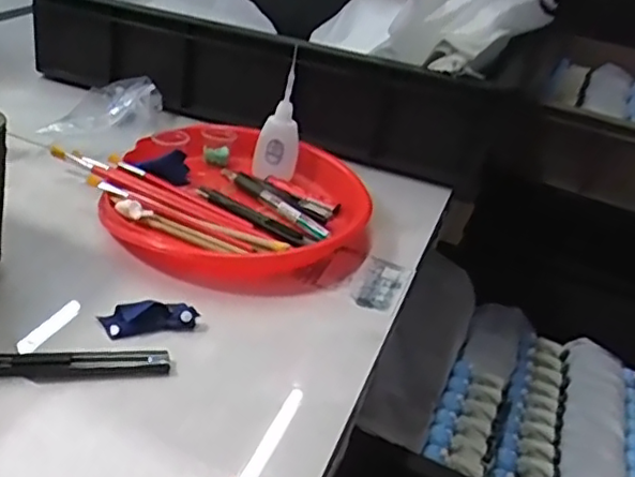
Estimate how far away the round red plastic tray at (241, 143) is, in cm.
61.1
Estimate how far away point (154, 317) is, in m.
0.463
